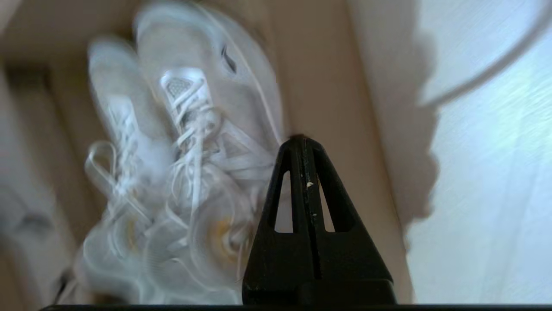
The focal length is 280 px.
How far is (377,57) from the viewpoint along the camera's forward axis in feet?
0.65

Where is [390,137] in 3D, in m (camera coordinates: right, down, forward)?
(0.087, -0.015, 0.214)

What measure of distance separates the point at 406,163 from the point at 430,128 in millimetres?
32

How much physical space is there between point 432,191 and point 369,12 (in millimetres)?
141

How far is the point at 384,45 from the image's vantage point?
0.639 feet

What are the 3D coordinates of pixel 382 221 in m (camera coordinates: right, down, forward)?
(0.089, 0.054, 0.233)

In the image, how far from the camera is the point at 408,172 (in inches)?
8.59

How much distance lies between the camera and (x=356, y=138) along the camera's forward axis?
0.699ft

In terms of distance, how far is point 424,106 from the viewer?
19.7 cm

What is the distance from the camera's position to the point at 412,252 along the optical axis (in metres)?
0.24

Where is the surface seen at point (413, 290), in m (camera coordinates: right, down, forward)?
(0.122, 0.119, 0.246)

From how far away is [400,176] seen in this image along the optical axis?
0.22m

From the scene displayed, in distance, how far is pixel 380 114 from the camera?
21.1 cm

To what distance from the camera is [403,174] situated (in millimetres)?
220
